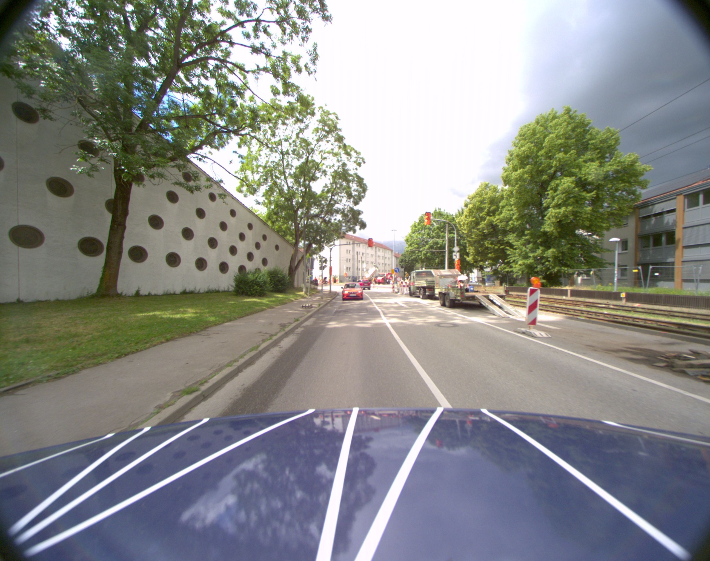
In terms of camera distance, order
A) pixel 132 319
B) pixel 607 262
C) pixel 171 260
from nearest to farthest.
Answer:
pixel 132 319, pixel 171 260, pixel 607 262

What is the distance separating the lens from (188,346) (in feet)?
19.8

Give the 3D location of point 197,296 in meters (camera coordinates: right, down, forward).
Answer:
(-10.36, 0.87, 16.23)

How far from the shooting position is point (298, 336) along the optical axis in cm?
769

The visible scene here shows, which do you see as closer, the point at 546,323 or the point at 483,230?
the point at 546,323

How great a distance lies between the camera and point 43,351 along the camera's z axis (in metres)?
5.22

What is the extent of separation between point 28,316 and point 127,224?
7.20m

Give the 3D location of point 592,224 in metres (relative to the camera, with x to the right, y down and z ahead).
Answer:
(23.95, -5.97, 25.33)

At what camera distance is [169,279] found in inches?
636

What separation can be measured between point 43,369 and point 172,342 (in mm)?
2152

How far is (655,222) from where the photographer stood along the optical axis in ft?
70.1

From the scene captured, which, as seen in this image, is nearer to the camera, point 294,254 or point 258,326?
point 258,326

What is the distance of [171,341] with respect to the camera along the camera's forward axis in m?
6.24

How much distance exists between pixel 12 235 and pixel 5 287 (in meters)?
2.15

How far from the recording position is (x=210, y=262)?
62.4 feet

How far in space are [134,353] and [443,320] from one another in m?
9.44

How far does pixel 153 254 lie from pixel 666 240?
126 ft

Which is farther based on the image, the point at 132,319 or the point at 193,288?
the point at 193,288

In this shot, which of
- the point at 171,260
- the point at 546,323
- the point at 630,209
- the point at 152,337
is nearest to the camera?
the point at 152,337

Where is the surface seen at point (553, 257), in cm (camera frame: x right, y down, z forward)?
(1798, -239, 2279)

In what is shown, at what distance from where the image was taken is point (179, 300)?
45.3 feet

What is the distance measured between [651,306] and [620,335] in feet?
32.9

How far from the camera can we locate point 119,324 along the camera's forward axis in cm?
748
